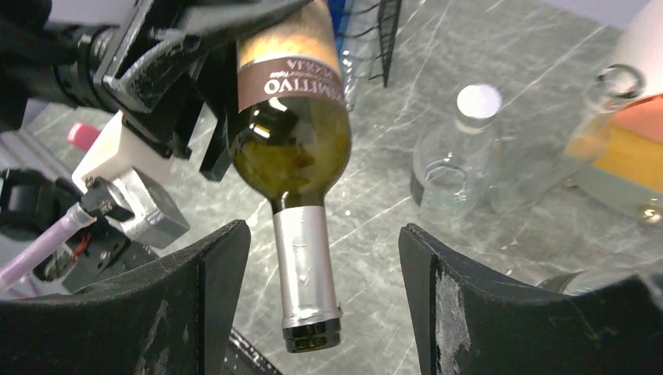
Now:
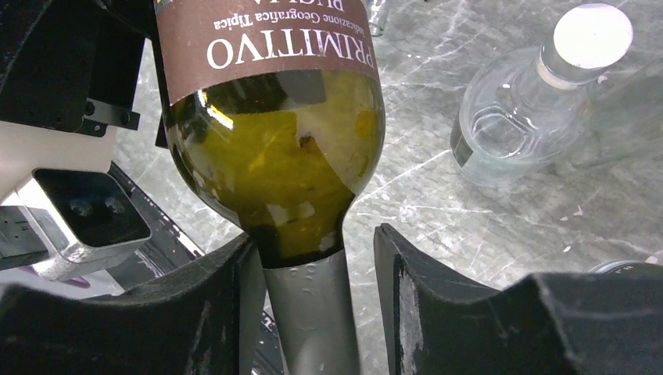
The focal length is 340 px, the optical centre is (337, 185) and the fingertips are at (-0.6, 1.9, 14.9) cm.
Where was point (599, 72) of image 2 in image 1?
[488, 121]
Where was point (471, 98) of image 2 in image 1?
[420, 150]
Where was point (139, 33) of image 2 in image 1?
[201, 101]
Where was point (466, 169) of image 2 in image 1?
[424, 209]
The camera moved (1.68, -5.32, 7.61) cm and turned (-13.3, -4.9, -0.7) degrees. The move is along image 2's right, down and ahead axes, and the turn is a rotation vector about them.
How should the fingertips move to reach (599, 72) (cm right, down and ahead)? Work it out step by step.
In image 1: (488, 121)
Lens distortion: small
Corrected for the turn = (488, 121) rotated by (13.3, 4.9, 0.7) degrees = (539, 31)
Shift in x = 539 − 599 = -60 px
Pixels from centre = 539 − 337 = 202 px
Depth = (focal length × move right − pixels from centre × move ahead) ÷ shift = (340 × 1.68 − 202 × 7.61) ÷ (-60) = (571.2 − 1537.22) ÷ (-60) = -966.02 ÷ (-60) = 16.1 cm
Right of the camera ≈ 12.6 cm
Down from the camera ≈ -5.5 cm
From the fingertips = (right, down, depth) − fingertips = (12.6, -5.5, 16.1) − (-0.6, 1.9, 14.9) = (13.2, -7.4, 1.2) cm
Would closing now pinch that exact spot? no
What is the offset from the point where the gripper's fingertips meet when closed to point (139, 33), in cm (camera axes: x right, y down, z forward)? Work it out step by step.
In image 1: (201, 101)
Lens distortion: small
Corrected for the turn = (201, 101) rotated by (13.3, 4.9, 0.7) degrees = (225, 13)
Shift in x = 225 − 139 = 86 px
Pixels from centre = 225 − 337 = -112 px
Depth = (focal length × move right − pixels from centre × move ahead) ÷ shift = (340 × 1.68 − (-112) × 7.61) ÷ 86 = (571.2 − (-852.32)) ÷ 86 = 1423.52 ÷ 86 = 16.6 cm
Right of the camera ≈ -9.8 cm
Down from the camera ≈ -7.5 cm
From the fingertips = (right, down, depth) − fingertips = (-9.8, -7.5, 16.6) − (-0.6, 1.9, 14.9) = (-9.2, -9.4, 1.7) cm
Would closing now pinch that exact spot? no
